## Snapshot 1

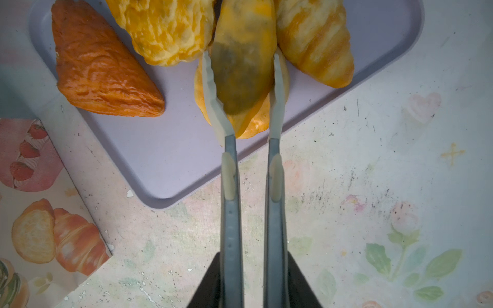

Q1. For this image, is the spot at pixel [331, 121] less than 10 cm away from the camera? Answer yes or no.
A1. No.

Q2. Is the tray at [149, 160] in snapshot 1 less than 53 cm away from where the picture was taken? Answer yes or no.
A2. Yes.

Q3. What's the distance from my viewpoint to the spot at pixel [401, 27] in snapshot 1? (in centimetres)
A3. 18.7 cm.

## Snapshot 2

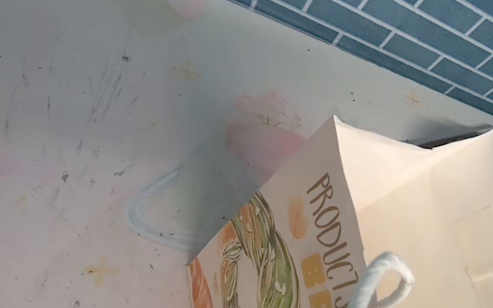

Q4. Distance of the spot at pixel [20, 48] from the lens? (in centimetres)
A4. 44.9 cm.

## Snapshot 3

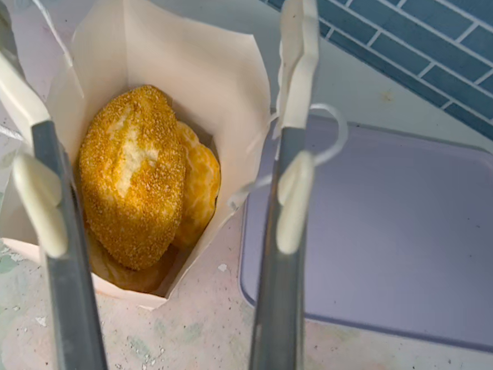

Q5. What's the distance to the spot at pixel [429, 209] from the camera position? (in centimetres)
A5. 60.3 cm.

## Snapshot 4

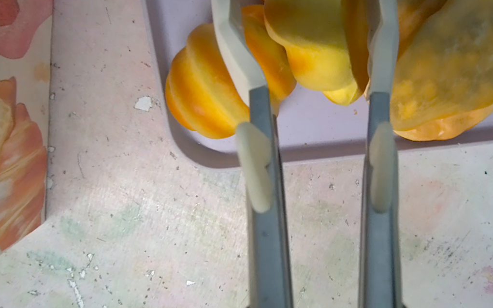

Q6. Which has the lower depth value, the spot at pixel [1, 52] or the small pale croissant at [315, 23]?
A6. The small pale croissant at [315, 23].

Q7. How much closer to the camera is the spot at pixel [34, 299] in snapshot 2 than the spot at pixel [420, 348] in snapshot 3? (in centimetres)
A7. 17.8 cm.

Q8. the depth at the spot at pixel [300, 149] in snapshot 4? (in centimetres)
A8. 23.9 cm.

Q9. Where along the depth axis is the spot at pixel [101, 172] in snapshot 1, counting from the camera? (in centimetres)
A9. 24.4 cm.

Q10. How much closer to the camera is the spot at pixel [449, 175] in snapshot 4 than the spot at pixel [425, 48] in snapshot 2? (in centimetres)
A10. 37.5 cm.

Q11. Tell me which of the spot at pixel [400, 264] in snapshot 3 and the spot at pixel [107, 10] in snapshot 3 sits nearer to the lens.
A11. The spot at pixel [107, 10] in snapshot 3.

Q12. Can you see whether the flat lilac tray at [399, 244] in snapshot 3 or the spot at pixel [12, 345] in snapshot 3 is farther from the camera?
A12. The flat lilac tray at [399, 244] in snapshot 3.

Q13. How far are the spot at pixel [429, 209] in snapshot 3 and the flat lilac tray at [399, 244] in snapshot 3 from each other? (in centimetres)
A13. 7.4 cm.

